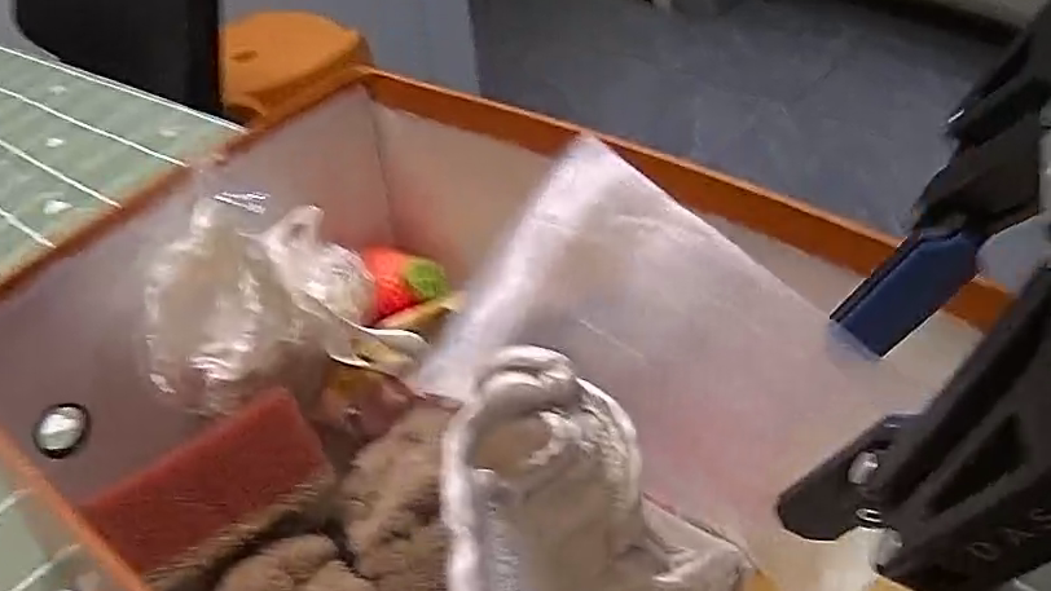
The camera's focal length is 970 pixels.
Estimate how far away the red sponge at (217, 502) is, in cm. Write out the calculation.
True size ≈ 3.2 cm
Endpoints: (182, 445), (245, 548)
Size in pixels = √((245 - 182)² + (548 - 445)²) = 121 px
Depth = focal length · true size / size in pixels = 970 · 3.2 / 121 = 25.7 cm
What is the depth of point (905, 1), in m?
2.316
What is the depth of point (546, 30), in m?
2.399
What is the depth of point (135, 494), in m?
0.244
